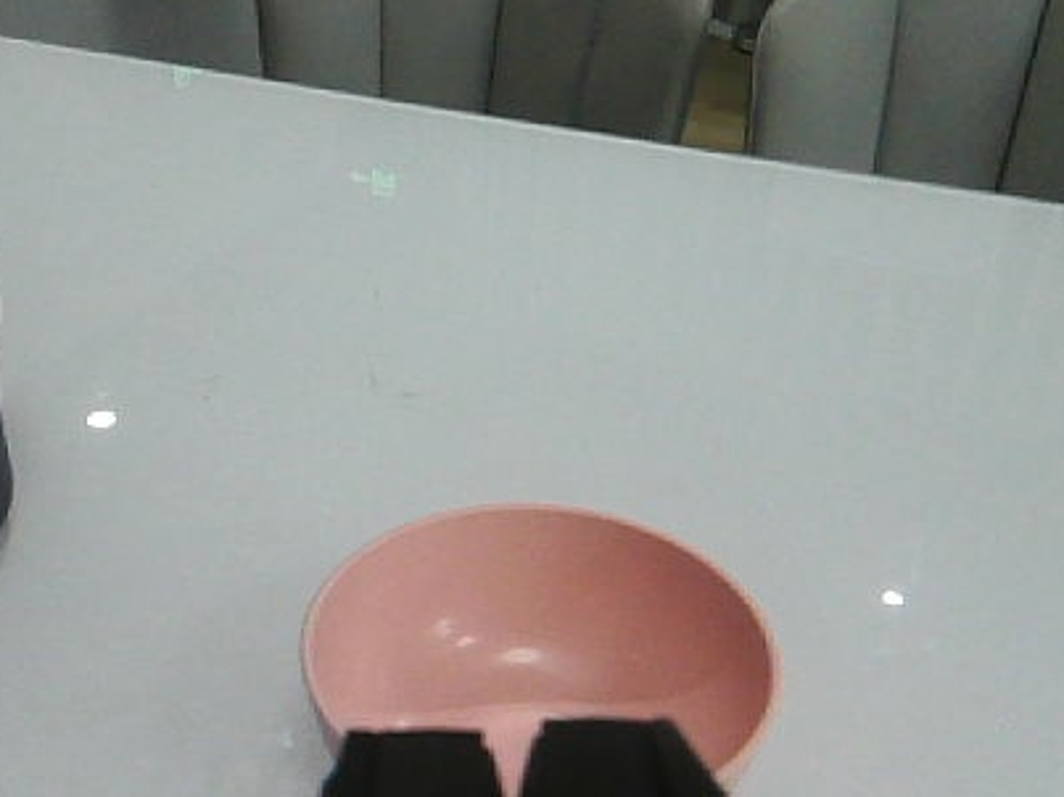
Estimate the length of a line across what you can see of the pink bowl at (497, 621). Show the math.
Physical size ≈ 13.2 cm
Opposite edges: (306, 680), (765, 624)
Size in pixels = √((765 − 306)² + (680 − 624)²) = 462 px
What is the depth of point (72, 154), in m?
0.84
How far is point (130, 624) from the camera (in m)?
0.46
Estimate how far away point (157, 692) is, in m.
0.43
